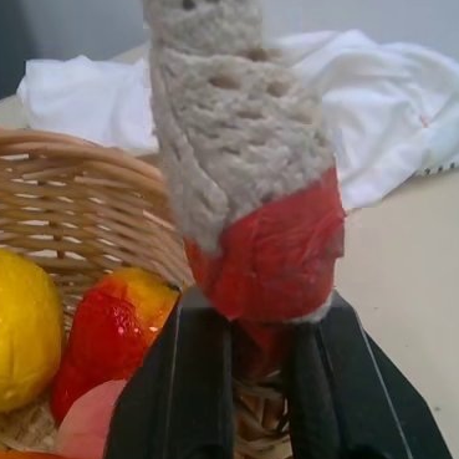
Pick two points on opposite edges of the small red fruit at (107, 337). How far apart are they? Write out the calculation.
Physical size ≈ 7.4 cm
Opposite edges: (60, 421), (145, 272)
Size in the image = sqrt((145 - 60)^2 + (421 - 272)^2) = 172 px
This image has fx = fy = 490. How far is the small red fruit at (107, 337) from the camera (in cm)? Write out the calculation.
Distance from the camera = focal length * physical size / size in the image = 490 * 7.4 / 172 = 21.1 cm
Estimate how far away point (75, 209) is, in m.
0.203
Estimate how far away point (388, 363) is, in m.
0.066
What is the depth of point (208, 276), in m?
0.067
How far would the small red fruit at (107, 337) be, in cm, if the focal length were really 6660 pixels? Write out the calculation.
Distance from the camera = focal length * physical size / size in the image = 6660 * 7.4 / 172 = 286.5 cm
